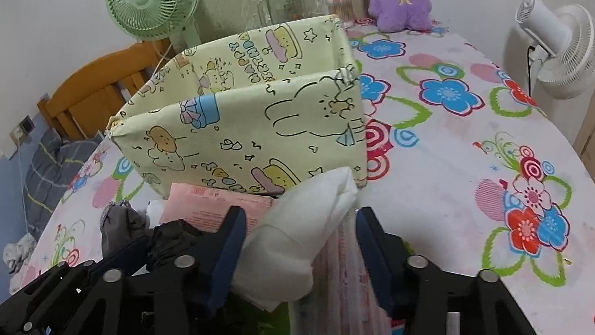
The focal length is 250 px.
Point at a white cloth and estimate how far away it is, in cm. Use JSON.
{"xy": [273, 270], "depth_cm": 10.6}
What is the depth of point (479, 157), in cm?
18.1
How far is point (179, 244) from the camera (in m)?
0.129
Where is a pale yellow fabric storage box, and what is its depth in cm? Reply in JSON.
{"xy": [257, 110], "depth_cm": 14.4}
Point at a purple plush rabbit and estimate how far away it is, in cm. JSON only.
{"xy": [399, 5], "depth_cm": 41.2}
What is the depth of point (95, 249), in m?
0.191
